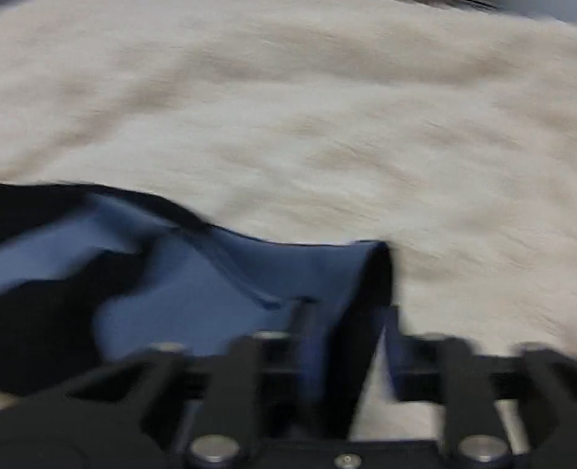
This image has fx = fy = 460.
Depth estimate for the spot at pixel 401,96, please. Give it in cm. 42.0 cm
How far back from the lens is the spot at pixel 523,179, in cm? 34.1 cm
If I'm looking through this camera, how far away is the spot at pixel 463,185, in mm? 338 mm
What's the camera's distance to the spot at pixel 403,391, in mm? 93 mm
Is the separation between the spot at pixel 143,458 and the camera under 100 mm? Yes
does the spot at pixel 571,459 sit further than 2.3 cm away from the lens Yes
